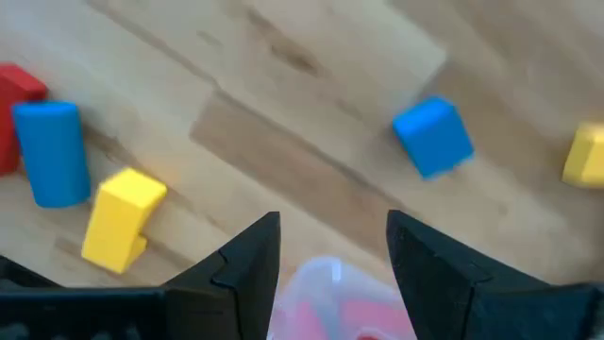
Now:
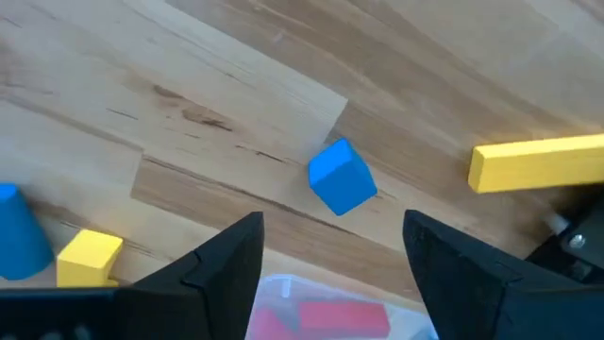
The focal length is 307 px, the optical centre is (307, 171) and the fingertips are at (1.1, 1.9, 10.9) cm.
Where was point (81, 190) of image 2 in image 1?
[139, 121]
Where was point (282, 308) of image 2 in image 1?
[322, 301]
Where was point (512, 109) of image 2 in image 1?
out of view
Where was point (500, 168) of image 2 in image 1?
out of view
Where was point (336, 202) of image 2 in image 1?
[425, 160]
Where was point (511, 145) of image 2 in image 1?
out of view
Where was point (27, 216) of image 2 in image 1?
[78, 142]
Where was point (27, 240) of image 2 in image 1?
[72, 169]
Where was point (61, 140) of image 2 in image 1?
[136, 59]
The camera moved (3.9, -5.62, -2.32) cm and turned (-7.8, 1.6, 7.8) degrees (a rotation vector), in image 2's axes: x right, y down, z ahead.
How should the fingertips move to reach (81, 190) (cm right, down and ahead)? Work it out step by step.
In image 1: (139, 121)
Lens distortion: small
Corrected for the turn = (139, 121) rotated by (7.8, -1.6, -7.8) degrees = (114, 101)
Disparity in y = 101 - 190 = -89 px
Pixels from centre = 101 - 171 = -70 px
Depth = (focal length * move down - pixels from centre * move ahead) / disparity = (307 * (-5.62) - (-70) * (-2.32)) / (-89) = (-1725.34 - 162.4) / (-89) = -1887.74 / (-89) = 21.2 cm
Right of the camera: about -15.8 cm
Down from the camera: about 1.3 cm
From the fingertips = (right, down, depth) - fingertips = (-15.8, 1.3, 21.2) - (1.1, 1.9, 10.9) = (-16.9, -0.6, 10.3) cm
Would the fingertips close on that exact spot? no
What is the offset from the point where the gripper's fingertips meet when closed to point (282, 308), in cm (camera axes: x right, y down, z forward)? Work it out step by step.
In image 1: (322, 301)
Lens distortion: small
Corrected for the turn = (322, 301) rotated by (7.8, -1.6, -7.8) degrees = (327, 252)
Disparity in y = 252 - 308 = -56 px
Pixels from centre = 252 - 171 = 81 px
Depth = (focal length * move down - pixels from centre * move ahead) / disparity = (307 * (-5.62) - 81 * (-2.32)) / (-56) = (-1725.34 - (-187.92)) / (-56) = -1537.42 / (-56) = 27.5 cm
Right of the camera = (x - centre x) * depth / focal length = (282 - 307) * 27.5 / 307 = -2.2 cm
Down from the camera = (y - centre y) * depth / focal length = (308 - 171) * 27.5 / 307 = 12.3 cm
From the fingertips = (right, down, depth) - fingertips = (-2.2, 12.3, 27.5) - (1.1, 1.9, 10.9) = (-3.3, 10.4, 16.6) cm
Would the fingertips close on that exact spot? no
